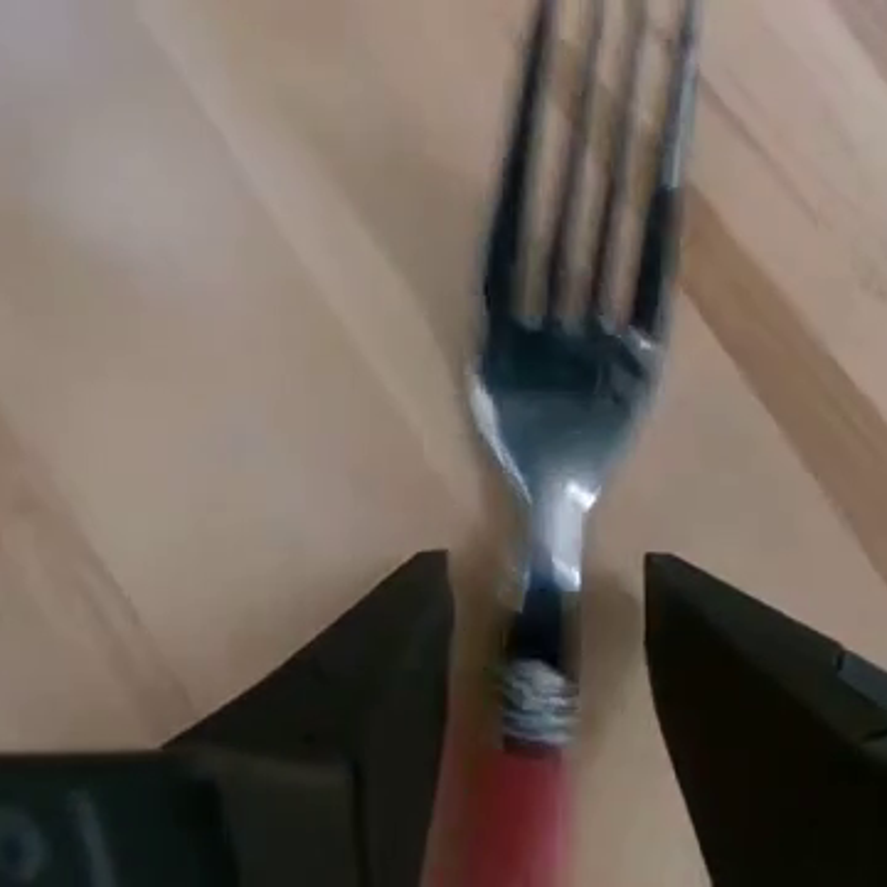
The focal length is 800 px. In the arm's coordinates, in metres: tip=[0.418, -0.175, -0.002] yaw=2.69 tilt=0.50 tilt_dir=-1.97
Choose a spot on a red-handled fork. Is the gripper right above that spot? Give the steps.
Red-handled fork: pixel (543, 469)
Going straight down, the gripper lands at: (555, 579)
Gap right in the image ≈ -0.002 m
Gap up in the image ≈ 0.015 m
Image right, in the arm's axes = (cos(yaw), sin(yaw)) = (cos(2.69), sin(2.69)) = (-0.900, 0.436)
Image up, in the arm's axes = (-sin(yaw), cos(yaw)) = (-0.436, -0.900)
Move = gap right × image right + gap up × image up = -0.002 × (-0.900, 0.436) + 0.015 × (-0.436, -0.900) = (-0.005, -0.014) m
New position = tip + move = (0.418, -0.175) + (-0.005, -0.014) = (0.413, -0.189) m
Length of the move = √((-0.005)² + (-0.014)²) = 0.015 m
Lined up (within 0.02 m)? 0.015 < 0.02, so yes
